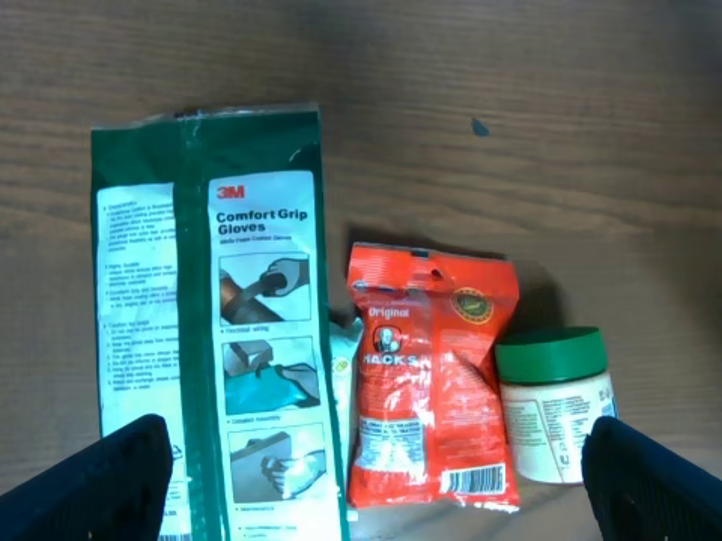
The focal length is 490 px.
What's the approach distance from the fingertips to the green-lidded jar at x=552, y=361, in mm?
161
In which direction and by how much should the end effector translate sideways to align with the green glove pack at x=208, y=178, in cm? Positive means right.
-9.5
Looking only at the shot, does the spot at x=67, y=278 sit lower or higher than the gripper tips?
Higher.
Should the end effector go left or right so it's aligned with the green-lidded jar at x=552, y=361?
right
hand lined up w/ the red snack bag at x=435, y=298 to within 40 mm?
No.
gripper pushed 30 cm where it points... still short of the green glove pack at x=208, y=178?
No.
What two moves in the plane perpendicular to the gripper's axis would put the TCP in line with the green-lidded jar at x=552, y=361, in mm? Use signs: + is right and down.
104, 99
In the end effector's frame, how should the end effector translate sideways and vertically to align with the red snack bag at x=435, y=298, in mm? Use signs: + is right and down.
38, 75
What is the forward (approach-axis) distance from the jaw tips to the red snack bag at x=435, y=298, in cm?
19.3
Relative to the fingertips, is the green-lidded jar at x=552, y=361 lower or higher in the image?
Higher.
